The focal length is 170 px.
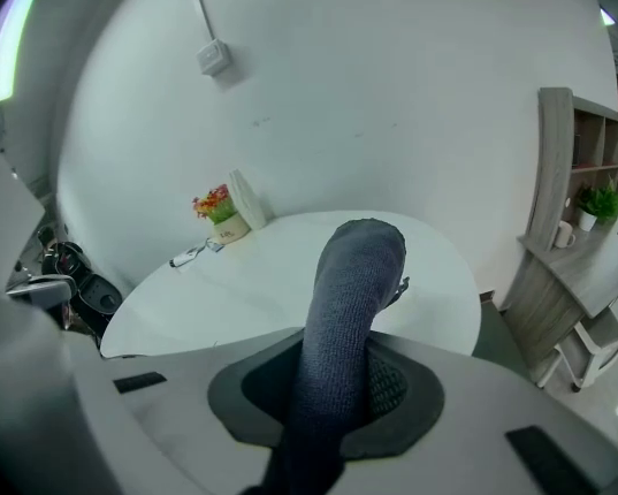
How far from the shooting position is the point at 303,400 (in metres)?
0.07

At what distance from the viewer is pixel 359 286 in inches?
3.48

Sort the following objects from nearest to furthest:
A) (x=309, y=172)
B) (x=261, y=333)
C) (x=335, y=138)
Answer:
(x=261, y=333) < (x=335, y=138) < (x=309, y=172)

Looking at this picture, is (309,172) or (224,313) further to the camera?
(309,172)

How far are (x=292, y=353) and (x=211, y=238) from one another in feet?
2.62

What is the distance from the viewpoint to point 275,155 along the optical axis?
51.6 cm

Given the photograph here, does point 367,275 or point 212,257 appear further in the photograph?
point 212,257

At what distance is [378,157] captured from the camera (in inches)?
17.89

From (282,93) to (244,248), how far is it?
1.530 ft

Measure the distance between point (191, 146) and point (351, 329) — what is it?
77.5 centimetres

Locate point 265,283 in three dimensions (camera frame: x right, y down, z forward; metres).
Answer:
(-0.083, 0.068, 0.324)

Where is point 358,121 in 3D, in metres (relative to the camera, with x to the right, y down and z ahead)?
(0.131, -0.354, 0.410)

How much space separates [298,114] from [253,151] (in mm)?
185

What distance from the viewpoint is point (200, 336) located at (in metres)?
0.26

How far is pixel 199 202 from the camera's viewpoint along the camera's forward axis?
526mm

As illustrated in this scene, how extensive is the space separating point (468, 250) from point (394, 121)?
57.7 cm

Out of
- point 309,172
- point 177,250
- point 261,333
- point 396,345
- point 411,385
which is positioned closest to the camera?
point 411,385

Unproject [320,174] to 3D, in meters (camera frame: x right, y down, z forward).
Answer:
(0.033, -0.230, 0.522)

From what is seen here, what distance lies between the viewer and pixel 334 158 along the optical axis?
0.48 meters

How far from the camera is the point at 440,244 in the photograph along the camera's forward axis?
0.754 ft

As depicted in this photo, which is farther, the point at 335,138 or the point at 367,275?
the point at 335,138

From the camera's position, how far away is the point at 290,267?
13.27 inches

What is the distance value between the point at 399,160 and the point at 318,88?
1.033ft
